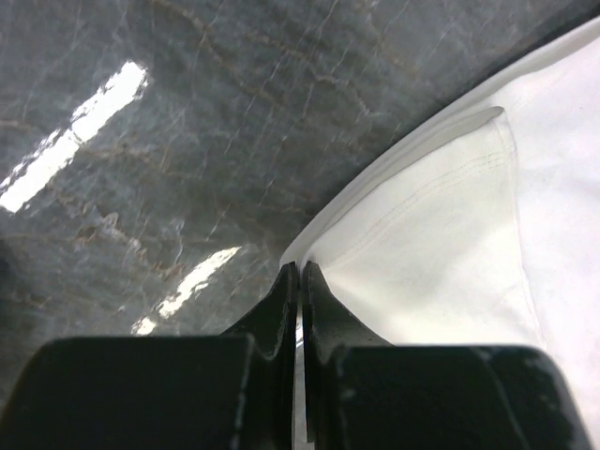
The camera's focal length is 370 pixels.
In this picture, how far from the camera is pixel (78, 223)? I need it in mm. Pixel (78, 223) sits about 142 millimetres away.
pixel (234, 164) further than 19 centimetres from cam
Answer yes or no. No
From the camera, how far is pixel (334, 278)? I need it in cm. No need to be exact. The depth is 17 centimetres.
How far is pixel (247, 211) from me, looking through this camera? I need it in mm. That's 159 millimetres.
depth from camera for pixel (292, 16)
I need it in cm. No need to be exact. About 14 centimetres.
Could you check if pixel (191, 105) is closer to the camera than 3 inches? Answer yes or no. No
